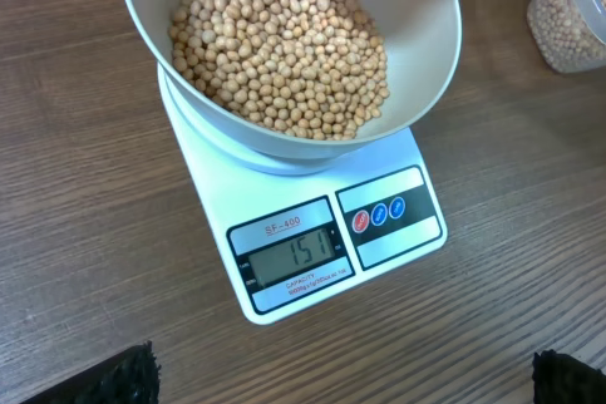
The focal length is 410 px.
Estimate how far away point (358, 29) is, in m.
0.265
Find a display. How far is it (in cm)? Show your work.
Pixel: (295, 255)
Edge pixels: (253, 272), (329, 239)
Apparent size = √((329 − 253)² + (272 − 239)²) = 83 px
Physical size ≈ 5.2 cm
Distance = focal length × physical size ÷ apparent size = 410 × 5.2 ÷ 83 = 25.7 cm
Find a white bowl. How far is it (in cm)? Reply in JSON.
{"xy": [418, 23], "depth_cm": 24.9}
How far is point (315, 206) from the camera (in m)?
0.261
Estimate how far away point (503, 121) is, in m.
0.354
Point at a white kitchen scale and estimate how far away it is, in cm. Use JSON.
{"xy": [323, 221], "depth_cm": 26.3}
